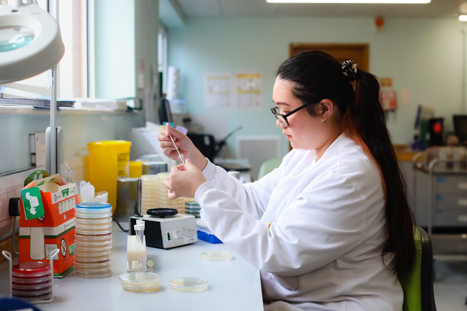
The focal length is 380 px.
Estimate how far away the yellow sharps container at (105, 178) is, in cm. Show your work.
Edges: (113, 140), (113, 213)
Actual size ≈ 31.5 cm
Size in pixels = 213 − 140 = 73 px
Distance from the camera = focal length × actual size ÷ size in pixels = 380 × 31.5 ÷ 73 = 164.0 cm
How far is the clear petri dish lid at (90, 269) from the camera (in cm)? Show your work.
Edges: (74, 269), (110, 269)
Actual size ≈ 9.2 cm
Size in pixels = 110 − 74 = 36 px
Distance from the camera = focal length × actual size ÷ size in pixels = 380 × 9.2 ÷ 36 = 97.1 cm
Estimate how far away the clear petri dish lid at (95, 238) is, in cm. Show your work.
Edges: (75, 238), (111, 237)
Actual size ≈ 9.1 cm
Size in pixels = √((111 − 75)² + (238 − 237)²) = 36 px
Distance from the camera = focal length × actual size ÷ size in pixels = 380 × 9.1 ÷ 36 = 96.1 cm
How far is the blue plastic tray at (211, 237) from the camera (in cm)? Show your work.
Edges: (197, 233), (222, 242)
Actual size ≈ 9.2 cm
Size in pixels = √((222 − 197)² + (242 − 233)²) = 27 px
Distance from the camera = focal length × actual size ÷ size in pixels = 380 × 9.2 ÷ 27 = 129.5 cm
